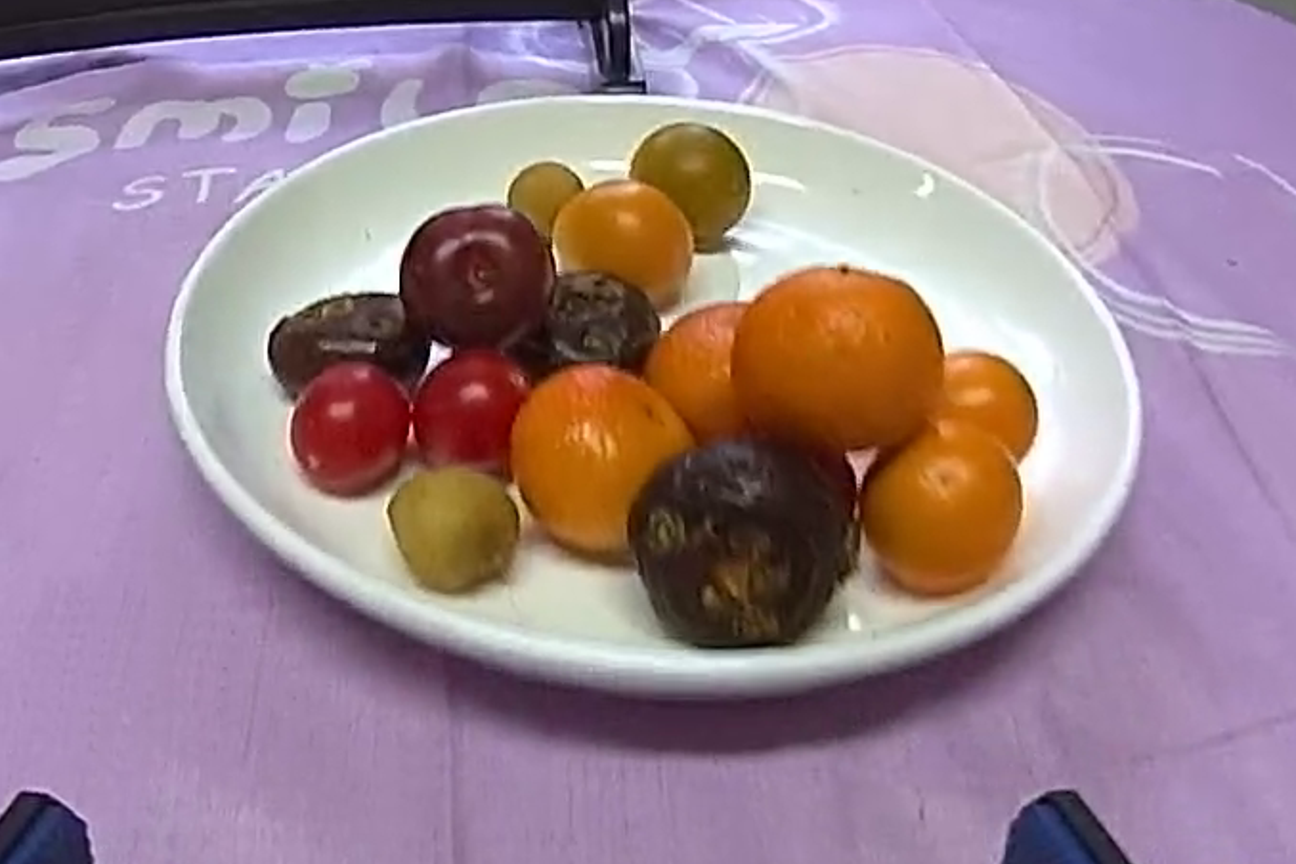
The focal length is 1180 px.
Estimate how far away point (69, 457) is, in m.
0.301
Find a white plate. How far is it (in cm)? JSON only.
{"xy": [832, 199], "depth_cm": 37.9}
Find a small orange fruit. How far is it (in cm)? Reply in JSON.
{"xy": [587, 432], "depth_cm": 25.2}
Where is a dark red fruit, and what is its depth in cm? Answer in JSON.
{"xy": [354, 415], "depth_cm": 26.9}
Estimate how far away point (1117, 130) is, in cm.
43.8
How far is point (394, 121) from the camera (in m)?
0.437
